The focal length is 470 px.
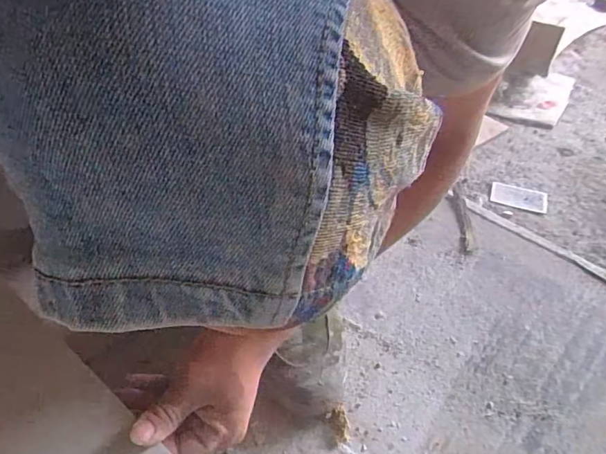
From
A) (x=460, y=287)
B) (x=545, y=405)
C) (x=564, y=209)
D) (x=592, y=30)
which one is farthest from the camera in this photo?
(x=592, y=30)

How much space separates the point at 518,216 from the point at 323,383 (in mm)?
477

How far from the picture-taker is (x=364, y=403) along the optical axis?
0.480 meters

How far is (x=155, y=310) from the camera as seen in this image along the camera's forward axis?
0.420 feet

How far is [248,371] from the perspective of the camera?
381 mm

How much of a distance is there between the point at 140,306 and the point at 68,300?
19mm

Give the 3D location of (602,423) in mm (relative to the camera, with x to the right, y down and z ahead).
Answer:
(281, 185, 457)

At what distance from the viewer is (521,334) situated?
0.526 meters

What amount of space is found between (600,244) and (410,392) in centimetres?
39.6

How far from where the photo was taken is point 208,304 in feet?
0.438

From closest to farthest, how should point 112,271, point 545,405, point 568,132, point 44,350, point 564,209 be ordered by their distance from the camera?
point 112,271 < point 44,350 < point 545,405 < point 564,209 < point 568,132

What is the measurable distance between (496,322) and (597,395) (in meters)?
0.111

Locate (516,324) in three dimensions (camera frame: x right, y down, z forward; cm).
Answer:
(23.6, 10.8, 53.7)

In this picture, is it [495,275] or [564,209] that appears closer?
[495,275]

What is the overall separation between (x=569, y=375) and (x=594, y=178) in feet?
1.472

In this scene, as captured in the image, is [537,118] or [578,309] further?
[537,118]

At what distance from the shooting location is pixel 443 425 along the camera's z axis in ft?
1.509

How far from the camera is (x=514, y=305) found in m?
0.554

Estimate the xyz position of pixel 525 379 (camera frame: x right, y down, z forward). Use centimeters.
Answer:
(22.3, 15.4, 48.7)

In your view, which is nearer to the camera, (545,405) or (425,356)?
(545,405)

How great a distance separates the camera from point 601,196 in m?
0.783

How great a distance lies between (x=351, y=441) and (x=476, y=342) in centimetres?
18.0

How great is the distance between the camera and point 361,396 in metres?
0.485
